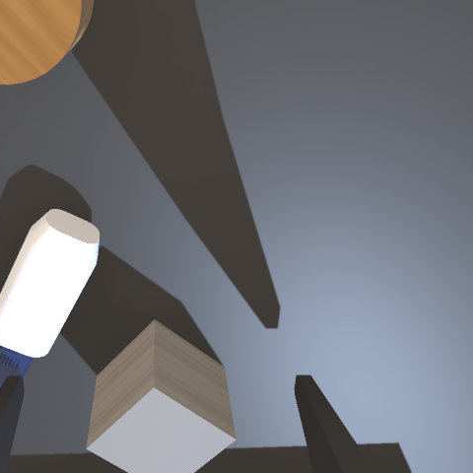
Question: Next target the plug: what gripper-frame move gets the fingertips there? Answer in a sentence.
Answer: The fingertips need to go 2.8 cm left, 2.9 cm up and 0.2 cm back.

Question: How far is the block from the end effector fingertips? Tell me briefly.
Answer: 1.5 cm from the fingertips.

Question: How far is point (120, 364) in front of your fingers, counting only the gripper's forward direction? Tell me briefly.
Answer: That'd be 0.7 cm.

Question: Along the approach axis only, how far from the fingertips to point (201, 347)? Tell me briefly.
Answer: Still 1.2 cm.

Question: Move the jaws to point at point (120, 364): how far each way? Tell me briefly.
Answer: Shift it 1.1 cm left and 0.0 cm up.

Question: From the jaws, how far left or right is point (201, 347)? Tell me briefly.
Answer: It comes to 1.2 cm right.

